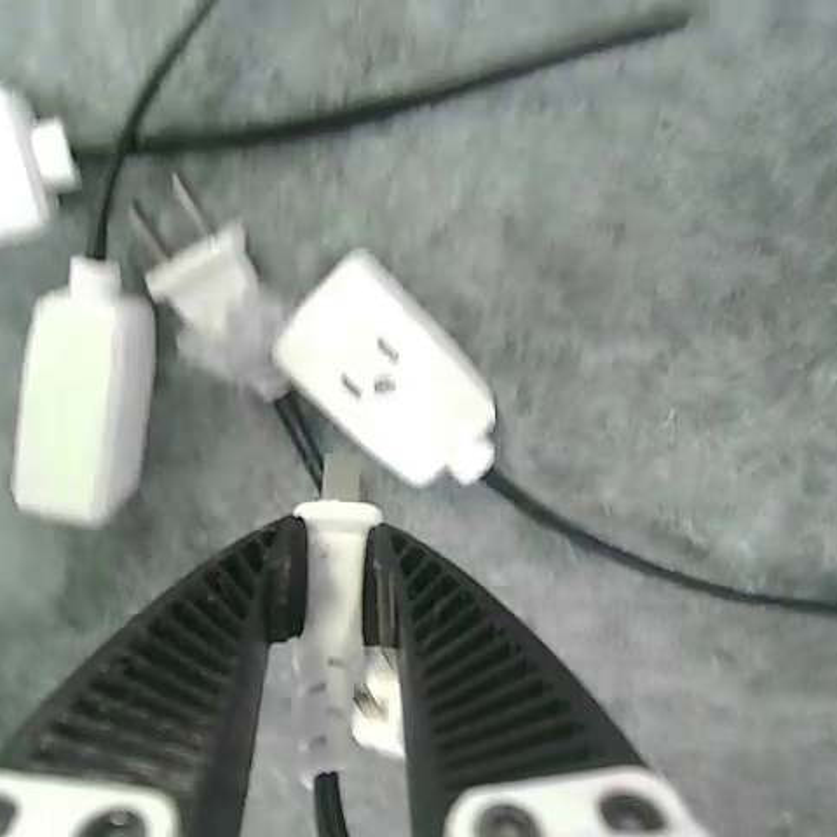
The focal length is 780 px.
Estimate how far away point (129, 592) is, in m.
0.219
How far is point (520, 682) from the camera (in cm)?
9.4
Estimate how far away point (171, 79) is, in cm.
17.6
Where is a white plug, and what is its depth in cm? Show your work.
Location: (361, 347)
Edges: (309, 296), (485, 472)
Apparent size = sqrt((485 - 309)**2 + (472 - 296)**2) = 249 px
Physical size ~ 6.0 cm
Depth = focal length * physical size / apparent size = 780 * 6.0 / 249 = 18.8 cm
